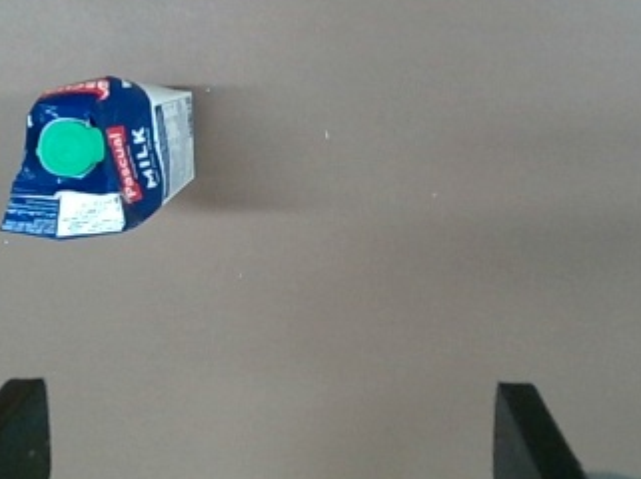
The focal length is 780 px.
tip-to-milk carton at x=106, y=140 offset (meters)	left 0.112 / up 0.036 / forward 0.282
